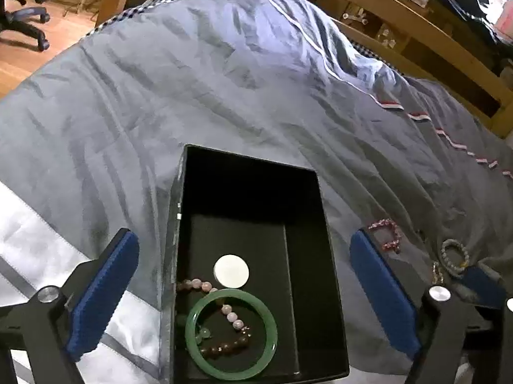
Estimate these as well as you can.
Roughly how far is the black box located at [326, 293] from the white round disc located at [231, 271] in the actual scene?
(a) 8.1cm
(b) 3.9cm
(a) 8.1cm
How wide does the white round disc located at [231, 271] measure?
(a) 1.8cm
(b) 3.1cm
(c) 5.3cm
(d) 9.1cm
(b) 3.1cm
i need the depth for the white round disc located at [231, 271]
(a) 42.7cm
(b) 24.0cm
(b) 24.0cm
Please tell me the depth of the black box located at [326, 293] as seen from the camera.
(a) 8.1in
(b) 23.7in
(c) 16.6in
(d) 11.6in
(a) 8.1in
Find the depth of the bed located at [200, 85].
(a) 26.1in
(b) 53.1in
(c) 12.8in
(c) 12.8in
